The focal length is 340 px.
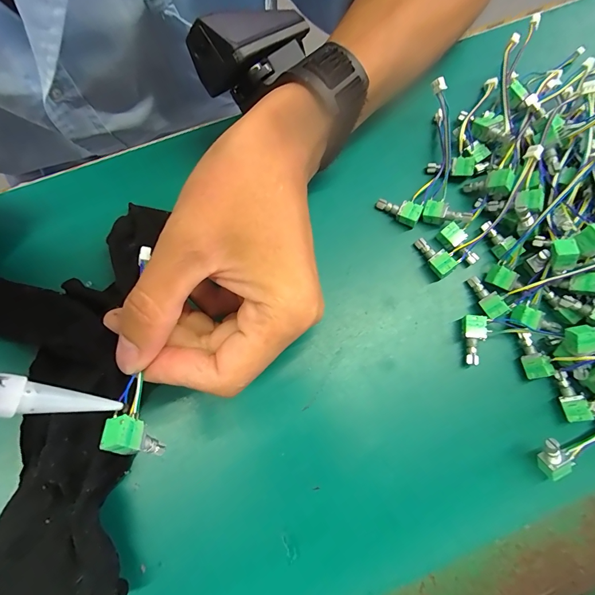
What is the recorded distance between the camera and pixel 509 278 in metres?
0.20

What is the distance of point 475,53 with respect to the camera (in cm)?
26.2

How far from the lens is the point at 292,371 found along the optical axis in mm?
206

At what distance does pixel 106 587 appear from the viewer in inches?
6.37

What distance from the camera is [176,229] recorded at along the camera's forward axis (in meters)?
0.14

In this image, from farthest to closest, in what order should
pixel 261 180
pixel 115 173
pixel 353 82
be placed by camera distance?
1. pixel 115 173
2. pixel 353 82
3. pixel 261 180

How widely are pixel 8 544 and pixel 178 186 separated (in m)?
0.22

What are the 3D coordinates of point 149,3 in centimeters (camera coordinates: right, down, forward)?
(-8.8, -17.6, 20.5)

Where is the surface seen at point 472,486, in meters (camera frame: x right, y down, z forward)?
(0.096, 0.103, 0.188)

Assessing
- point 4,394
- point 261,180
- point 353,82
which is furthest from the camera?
point 353,82

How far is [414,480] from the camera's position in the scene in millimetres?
188

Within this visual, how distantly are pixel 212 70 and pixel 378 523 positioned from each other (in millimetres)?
252

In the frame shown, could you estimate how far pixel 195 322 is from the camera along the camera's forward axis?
0.584ft

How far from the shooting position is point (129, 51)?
0.23 metres

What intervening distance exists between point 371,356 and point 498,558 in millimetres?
120

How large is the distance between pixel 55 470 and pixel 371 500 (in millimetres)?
160

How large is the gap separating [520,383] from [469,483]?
0.212 ft

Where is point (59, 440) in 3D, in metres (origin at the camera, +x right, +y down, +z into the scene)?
(-0.116, 0.070, 0.168)

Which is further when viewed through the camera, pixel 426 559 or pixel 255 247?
pixel 426 559

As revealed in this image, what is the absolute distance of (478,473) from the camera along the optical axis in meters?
0.19

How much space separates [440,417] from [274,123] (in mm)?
180

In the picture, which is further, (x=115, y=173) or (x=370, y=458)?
(x=115, y=173)
